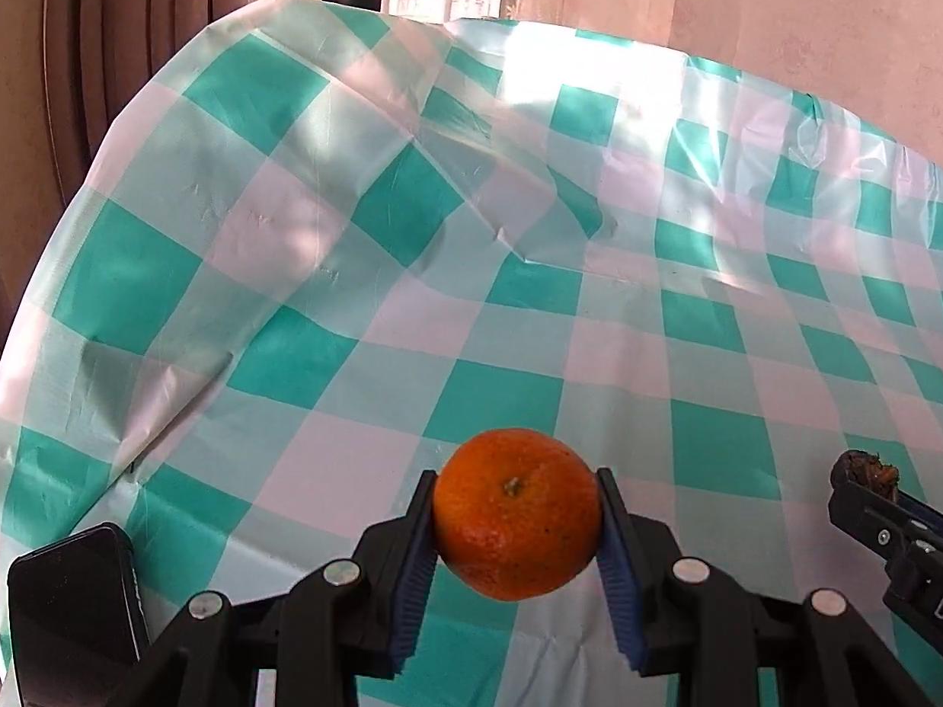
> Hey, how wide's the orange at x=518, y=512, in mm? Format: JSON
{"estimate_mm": 36}
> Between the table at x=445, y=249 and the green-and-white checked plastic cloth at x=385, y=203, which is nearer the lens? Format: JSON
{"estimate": "green-and-white checked plastic cloth"}
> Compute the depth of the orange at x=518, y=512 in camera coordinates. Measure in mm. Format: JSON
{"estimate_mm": 92}
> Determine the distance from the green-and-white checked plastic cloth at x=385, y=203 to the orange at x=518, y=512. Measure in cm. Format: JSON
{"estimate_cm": 20.2}
